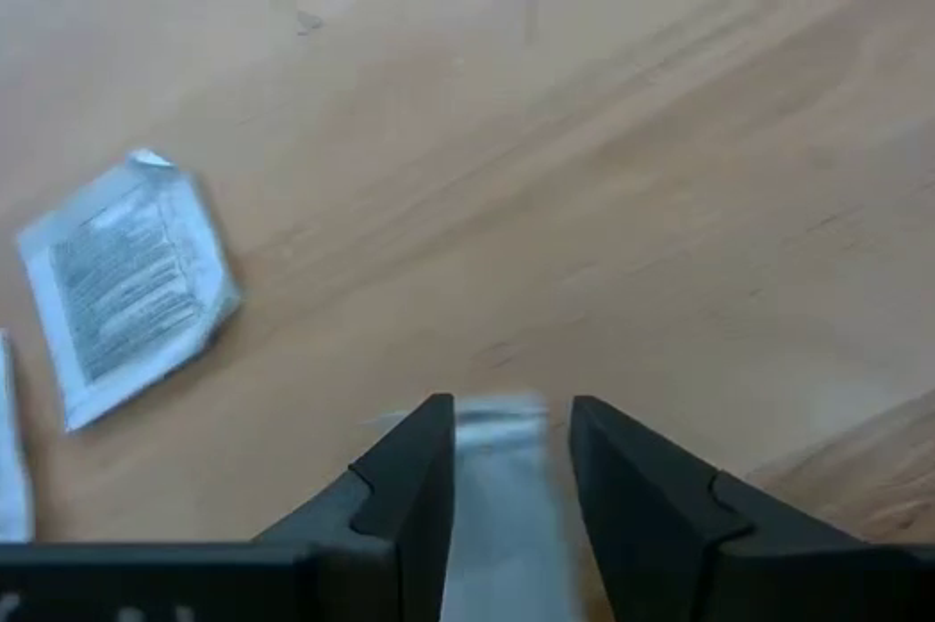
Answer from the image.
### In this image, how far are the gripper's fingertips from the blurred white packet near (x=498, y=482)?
About 11 millimetres.

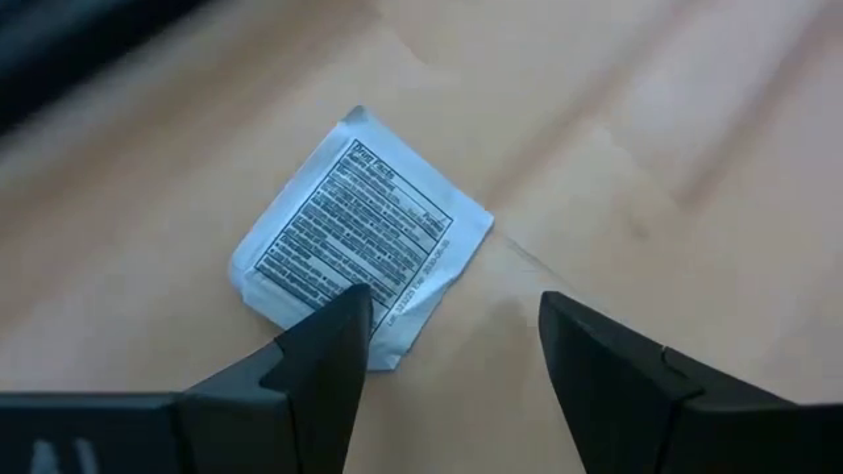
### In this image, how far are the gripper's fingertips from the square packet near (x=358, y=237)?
About 33 millimetres.

